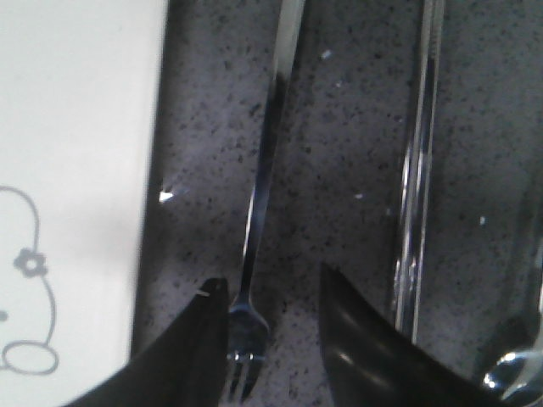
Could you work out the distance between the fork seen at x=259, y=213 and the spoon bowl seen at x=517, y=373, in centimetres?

13.6 centimetres

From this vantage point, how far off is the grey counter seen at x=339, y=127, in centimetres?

16.1 centimetres

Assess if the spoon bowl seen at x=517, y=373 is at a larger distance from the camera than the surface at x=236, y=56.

yes

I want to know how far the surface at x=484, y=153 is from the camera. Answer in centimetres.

16.8 centimetres

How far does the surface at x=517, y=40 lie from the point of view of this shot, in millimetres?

162 millimetres

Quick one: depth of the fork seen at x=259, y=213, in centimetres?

16.4 centimetres

